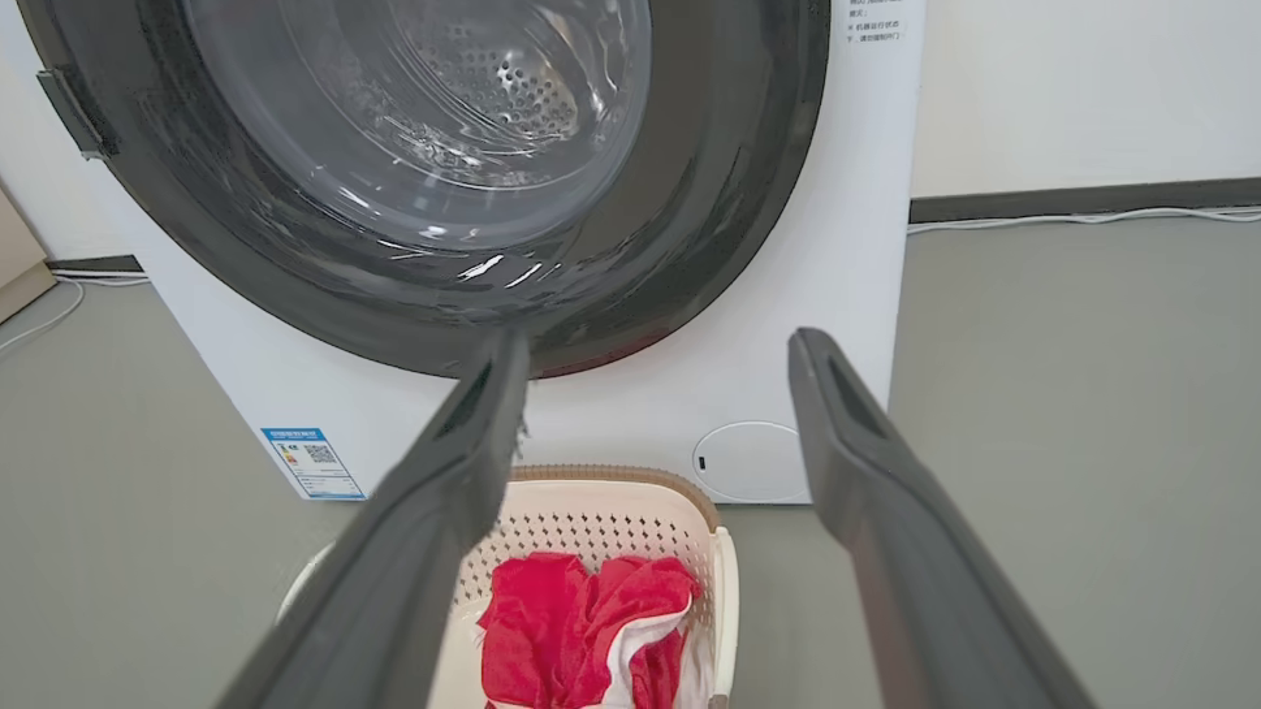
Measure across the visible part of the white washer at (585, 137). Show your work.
Physical span ≈ 55.1 cm
Endpoints: (78, 137), (912, 137)
Span in the image = 912 - 78 = 834 px
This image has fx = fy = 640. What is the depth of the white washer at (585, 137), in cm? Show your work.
Distance = focal length · physical span / span in the image = 640 · 55.1 / 834 = 42.3 cm
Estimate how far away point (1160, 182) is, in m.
1.01
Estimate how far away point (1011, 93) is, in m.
0.96
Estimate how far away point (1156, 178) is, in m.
1.01
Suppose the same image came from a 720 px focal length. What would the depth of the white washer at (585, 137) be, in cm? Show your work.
Distance = focal length · physical span / span in the image = 720 · 55.1 / 834 = 47.6 cm
